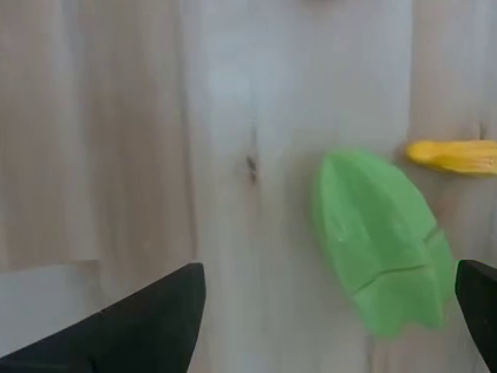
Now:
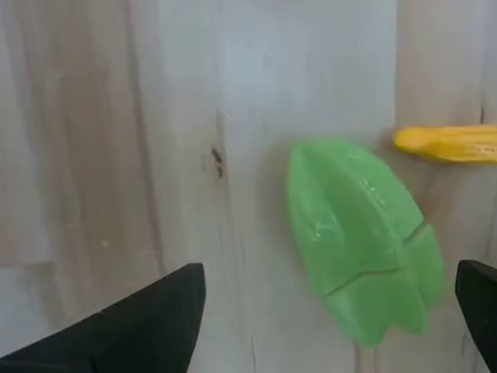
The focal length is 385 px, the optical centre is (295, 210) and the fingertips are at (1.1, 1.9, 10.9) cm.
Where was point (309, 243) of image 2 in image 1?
[336, 244]
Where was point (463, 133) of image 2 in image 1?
[468, 148]
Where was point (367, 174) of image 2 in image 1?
[390, 181]
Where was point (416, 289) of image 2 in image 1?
[434, 285]
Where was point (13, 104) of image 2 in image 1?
[70, 114]
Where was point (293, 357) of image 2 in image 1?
[310, 353]
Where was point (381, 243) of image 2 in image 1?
[404, 244]
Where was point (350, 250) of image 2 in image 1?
[373, 250]
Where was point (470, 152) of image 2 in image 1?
[474, 165]
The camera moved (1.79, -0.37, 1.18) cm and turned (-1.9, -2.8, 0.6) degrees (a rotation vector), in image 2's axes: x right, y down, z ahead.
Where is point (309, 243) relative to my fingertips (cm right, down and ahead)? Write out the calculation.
In image 1: (336, 244)
Lens distortion: small
Without the rotation = (336, 244) rotated by (1.9, 2.8, -0.6) degrees = (355, 231)
Parallax in x = 355 - 309 = 46 px
Pixels from centre = 355 - 295 = 60 px
Depth = (focal length × move right - pixels from centre × move ahead) / parallax = (385 × 1.79 - 60 × 1.18) / 46 = (689.15 - 70.8) / 46 = 618.35 / 46 = 13.4 cm
Right of the camera = (x - centre x) × depth / focal length = (309 - 295) × 13.4 / 385 = 0.5 cm
Down from the camera = (y - centre y) × depth / focal length = (243 - 210) × 13.4 / 385 = 1.1 cm
Offset = (right, down, depth) - fingertips = (0.5, 1.1, 13.4) - (1.1, 1.9, 10.9) = (-0.6, -0.8, 2.5) cm
Would the fingertips close on that exact spot? no
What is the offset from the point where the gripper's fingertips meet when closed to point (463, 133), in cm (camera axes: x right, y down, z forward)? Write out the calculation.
In image 1: (468, 148)
Lens distortion: small
Without the rotation = (468, 148) rotated by (1.9, 2.8, -0.6) degrees = (492, 131)
Parallax in x = 492 - 463 = 29 px
Pixels from centre = 492 - 295 = 197 px
Depth = (focal length × move right - pixels from centre × move ahead) / parallax = (385 × 1.79 - 197 × 1.18) / 29 = (689.15 - 232.46) / 29 = 456.69 / 29 = 15.7 cm
Right of the camera = (x - centre x) × depth / focal length = (463 - 295) × 15.7 / 385 = 6.9 cm
Down from the camera = (y - centre y) × depth / focal length = (133 - 210) × 15.7 / 385 = -3.1 cm
Offset = (right, down, depth) - fingertips = (6.9, -3.1, 15.7) - (1.1, 1.9, 10.9) = (5.8, -5.0, 4.8) cm
Would the fingertips close on that exact spot? no
